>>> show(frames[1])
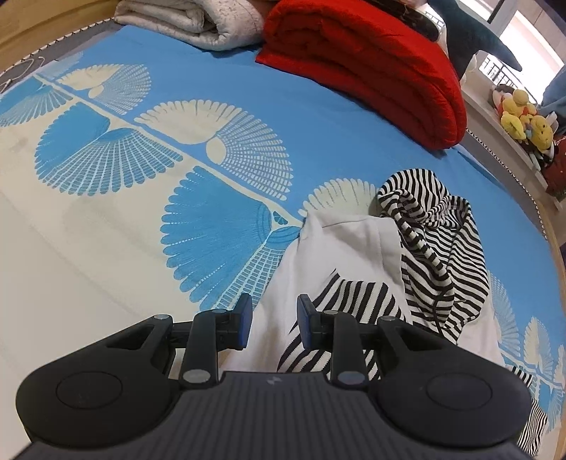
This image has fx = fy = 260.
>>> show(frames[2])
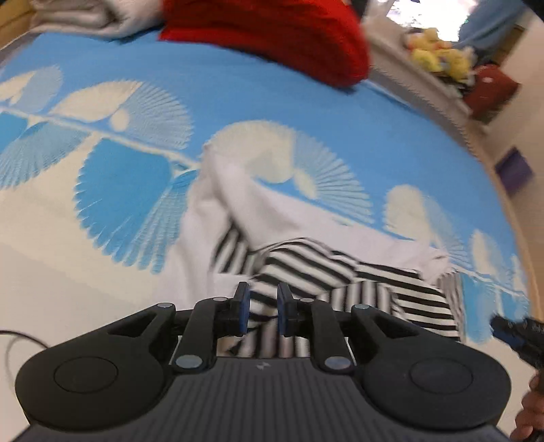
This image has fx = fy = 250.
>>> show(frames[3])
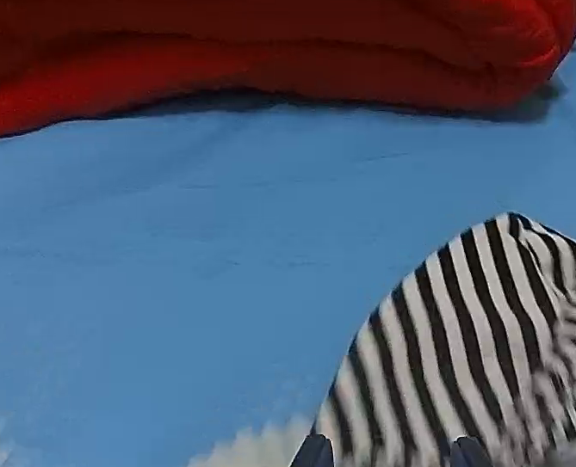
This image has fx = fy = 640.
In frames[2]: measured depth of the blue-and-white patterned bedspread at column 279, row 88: 51.1 cm.
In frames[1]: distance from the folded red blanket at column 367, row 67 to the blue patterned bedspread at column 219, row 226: 51.9 cm.
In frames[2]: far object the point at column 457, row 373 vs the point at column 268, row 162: The point at column 268, row 162.
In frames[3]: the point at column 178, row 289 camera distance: 40.2 cm.
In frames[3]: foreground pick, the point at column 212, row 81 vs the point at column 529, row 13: The point at column 529, row 13.
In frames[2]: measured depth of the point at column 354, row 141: 49.8 cm.
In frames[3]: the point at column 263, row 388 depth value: 34.6 cm.
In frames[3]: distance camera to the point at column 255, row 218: 44.8 cm.
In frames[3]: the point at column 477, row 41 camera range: 47.0 cm.
